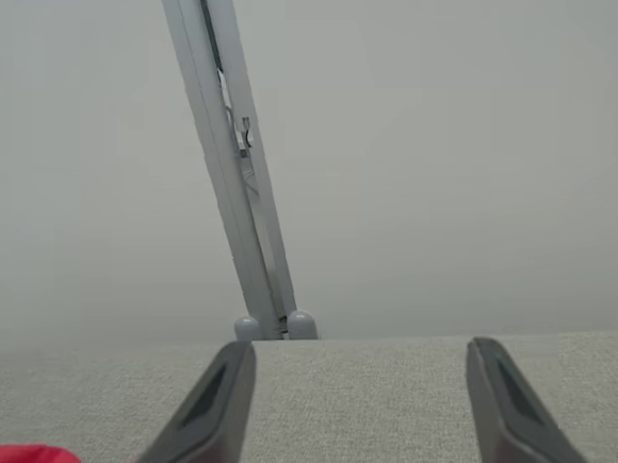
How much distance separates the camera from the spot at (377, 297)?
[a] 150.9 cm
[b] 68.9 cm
[b]
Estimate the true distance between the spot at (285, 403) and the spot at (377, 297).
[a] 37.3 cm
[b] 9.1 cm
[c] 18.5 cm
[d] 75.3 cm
[a]
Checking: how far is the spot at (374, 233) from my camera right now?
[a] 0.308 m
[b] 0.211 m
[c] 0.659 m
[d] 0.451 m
[c]
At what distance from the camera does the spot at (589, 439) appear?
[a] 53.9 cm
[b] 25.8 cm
[b]
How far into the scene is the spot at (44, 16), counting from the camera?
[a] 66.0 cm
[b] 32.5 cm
[a]
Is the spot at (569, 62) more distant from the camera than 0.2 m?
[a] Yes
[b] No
[a]
